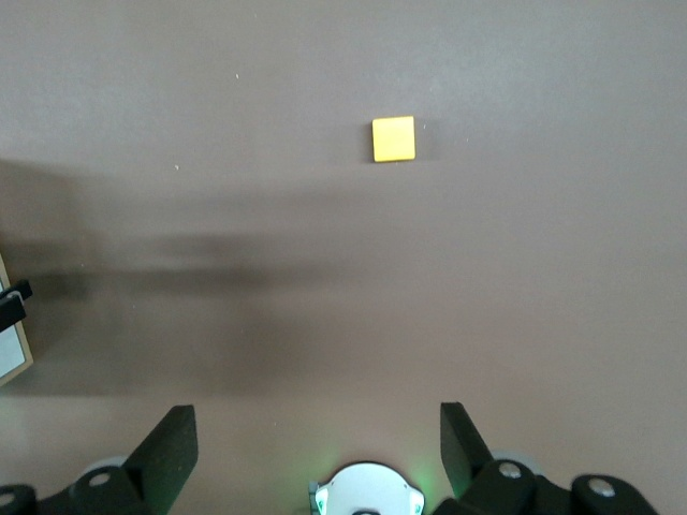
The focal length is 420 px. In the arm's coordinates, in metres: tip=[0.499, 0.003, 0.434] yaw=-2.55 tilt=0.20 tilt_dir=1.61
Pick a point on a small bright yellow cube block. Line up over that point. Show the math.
Small bright yellow cube block: pixel (392, 133)
Going straight down, the gripper lands at: (368, 213)
Error right in the picture ~ 0.031 m
Error up in the picture ~ 0.108 m
Picture right, in the arm's axes = (cos(yaw), sin(yaw)) = (cos(-2.55), sin(-2.55)) = (-0.830, -0.558)
Picture up, in the arm's axes = (-sin(yaw), cos(yaw)) = (0.558, -0.830)
Move = error right * picture right + error up * picture up = 0.031 * (-0.830, -0.558) + 0.108 * (0.558, -0.830) = (0.035, -0.107) m
New position = tip + move = (0.499, 0.003) + (0.035, -0.107) = (0.534, -0.104) m
Length of the move = sqrt(0.035**2 + (-0.107)**2) = 0.113 m
Lined up already (within 0.02 m)? 0.113 >= 0.02, so no
